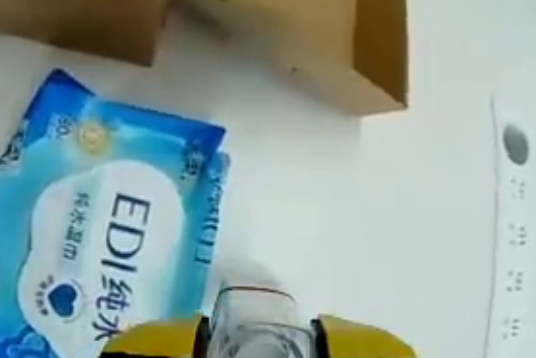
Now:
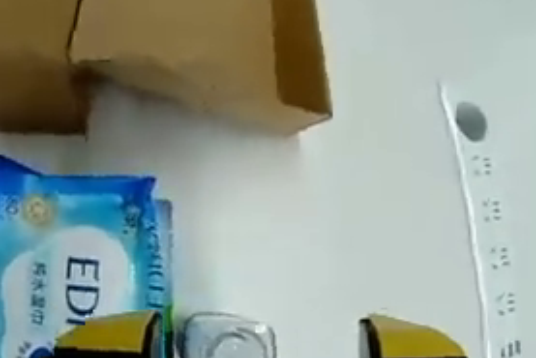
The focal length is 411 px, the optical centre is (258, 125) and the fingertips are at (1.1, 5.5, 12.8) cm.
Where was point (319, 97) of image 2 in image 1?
[399, 84]
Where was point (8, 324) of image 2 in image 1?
[33, 253]
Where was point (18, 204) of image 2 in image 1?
[70, 125]
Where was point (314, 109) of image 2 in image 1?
[393, 94]
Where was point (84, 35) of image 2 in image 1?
out of view
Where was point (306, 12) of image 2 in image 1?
out of view
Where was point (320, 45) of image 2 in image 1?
[405, 32]
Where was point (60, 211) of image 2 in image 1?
[117, 143]
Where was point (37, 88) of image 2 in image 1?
[122, 6]
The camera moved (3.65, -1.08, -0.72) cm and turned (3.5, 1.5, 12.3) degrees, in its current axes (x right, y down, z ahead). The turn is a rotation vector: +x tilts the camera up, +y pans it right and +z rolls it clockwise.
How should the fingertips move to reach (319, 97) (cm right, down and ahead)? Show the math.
Match in image 1: (399, 84)
Lens distortion: too large to triangulate
Depth by eye ≈ 26.8 cm
Right of the camera = (x − centre x) × depth / focal length = (319 − 258) × 26.8 / 411 = 4.0 cm
Down from the camera = (y − centre y) × depth / focal length = (97 − 125) × 26.8 / 411 = -1.8 cm
Offset = (right, down, depth) − fingertips = (4.0, -1.8, 26.8) − (1.1, 5.5, 12.8) = (2.9, -7.3, 14.0) cm
Between the fingers? no
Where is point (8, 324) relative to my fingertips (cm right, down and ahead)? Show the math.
Match in image 1: (33, 253)
Lens distortion: too large to triangulate
Depth by eye ≈ 16.8 cm
Right of the camera ≈ -13.1 cm
Down from the camera ≈ 10.5 cm
Offset = (right, down, depth) − fingertips = (-13.1, 10.5, 16.8) − (1.1, 5.5, 12.8) = (-14.2, 5.0, 4.0) cm
Between the fingers? no
